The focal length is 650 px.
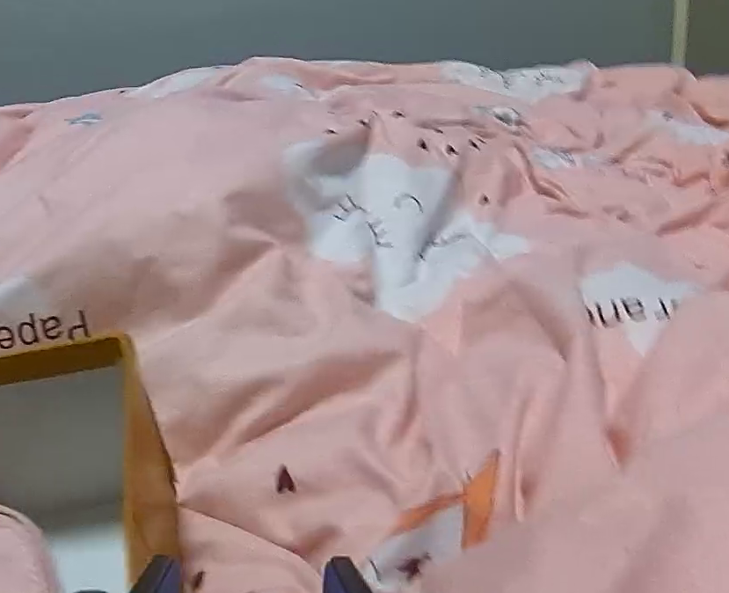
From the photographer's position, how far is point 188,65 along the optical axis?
70.43 inches

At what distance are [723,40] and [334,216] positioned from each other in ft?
5.743

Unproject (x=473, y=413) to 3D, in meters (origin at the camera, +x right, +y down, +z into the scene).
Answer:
(0.059, 0.061, 0.343)

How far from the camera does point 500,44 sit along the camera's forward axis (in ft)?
5.968

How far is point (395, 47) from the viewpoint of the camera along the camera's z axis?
1828 millimetres

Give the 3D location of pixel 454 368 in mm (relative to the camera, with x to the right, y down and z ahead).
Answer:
(55, 42, 395)

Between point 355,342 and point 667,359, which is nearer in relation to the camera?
point 667,359

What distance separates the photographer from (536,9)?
1.737 meters

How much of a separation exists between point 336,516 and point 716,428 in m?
0.179

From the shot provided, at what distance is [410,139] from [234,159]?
189mm

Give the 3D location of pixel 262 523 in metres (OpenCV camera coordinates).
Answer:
(-0.050, 0.113, 0.311)

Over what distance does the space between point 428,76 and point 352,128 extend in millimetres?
426

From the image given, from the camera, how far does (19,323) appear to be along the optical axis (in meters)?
0.407

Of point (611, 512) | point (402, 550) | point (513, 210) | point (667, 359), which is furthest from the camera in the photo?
point (513, 210)

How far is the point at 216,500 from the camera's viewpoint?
1.078 ft

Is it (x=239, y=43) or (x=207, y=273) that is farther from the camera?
(x=239, y=43)

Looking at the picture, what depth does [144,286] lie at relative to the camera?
0.417 meters

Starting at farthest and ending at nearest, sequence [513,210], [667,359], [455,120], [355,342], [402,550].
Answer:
[455,120]
[513,210]
[355,342]
[667,359]
[402,550]

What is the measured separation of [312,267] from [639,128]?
1.774 ft

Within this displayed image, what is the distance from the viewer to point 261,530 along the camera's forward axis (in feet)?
1.013

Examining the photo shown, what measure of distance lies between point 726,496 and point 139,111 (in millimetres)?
541

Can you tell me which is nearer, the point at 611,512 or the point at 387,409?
the point at 611,512

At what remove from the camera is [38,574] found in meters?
0.179
